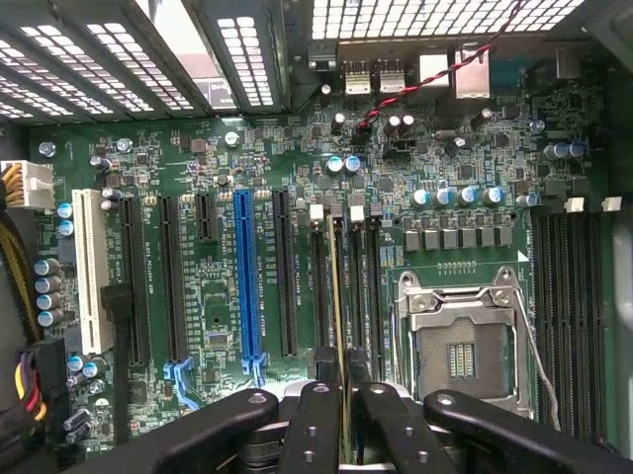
### So how far away from us is the spot at (221, 207) in this picture? Report lengths in centimeters.
Approximately 21.4cm

### Depth reading at the CPU socket at (460, 346)? Report lengths in centimeters.
Approximately 21.7cm

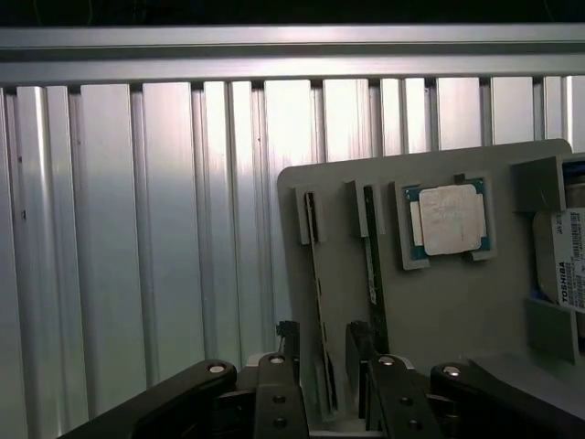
### So how far away from us is the ram at (316, 274) in this picture? Report lengths in centimeters.
Approximately 23.0cm

### Depth reading at the spot at (324, 241)? Report lengths in centimeters.
Approximately 23.8cm

